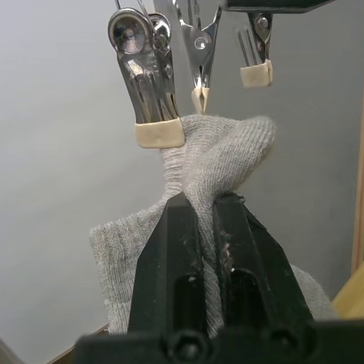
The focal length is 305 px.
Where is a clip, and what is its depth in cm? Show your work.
Pixel: (152, 130)
Edges: (123, 76), (173, 69)
Size in pixels = √((173 - 123)² + (76 - 69)²) = 50 px
Actual size ≈ 1.9 cm
Depth = focal length · actual size / size in pixels = 305 · 1.9 / 50 = 11.6 cm
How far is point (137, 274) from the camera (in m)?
0.073
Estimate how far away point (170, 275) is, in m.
0.063
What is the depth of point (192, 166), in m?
0.105
